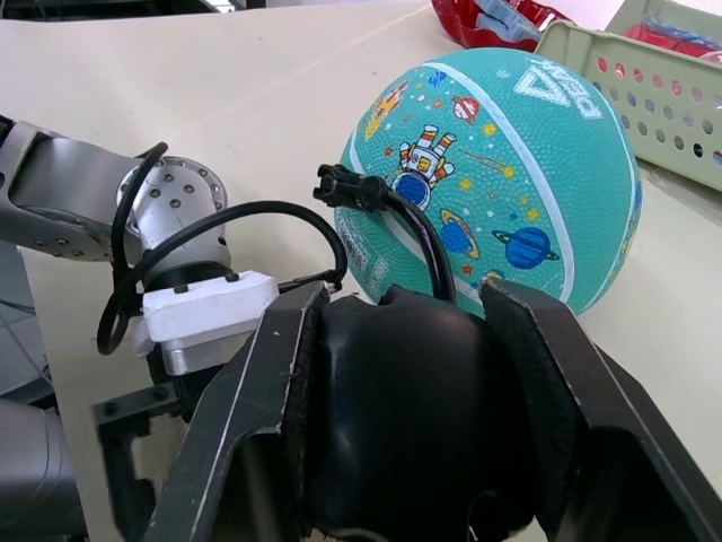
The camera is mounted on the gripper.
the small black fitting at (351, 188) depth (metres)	0.189
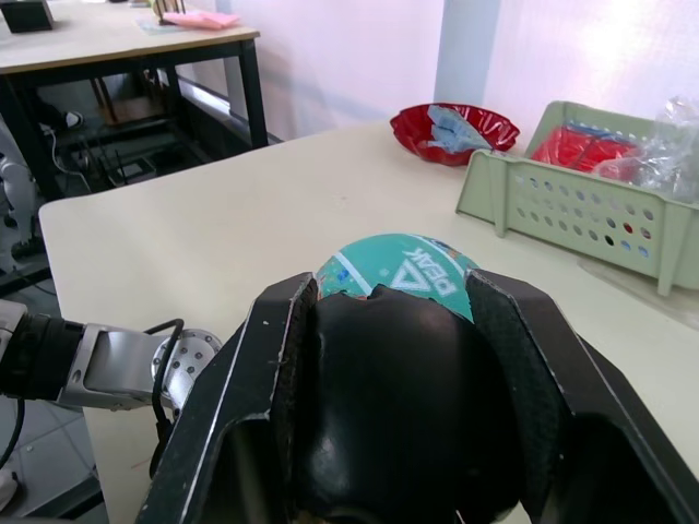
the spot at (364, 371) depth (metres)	0.070
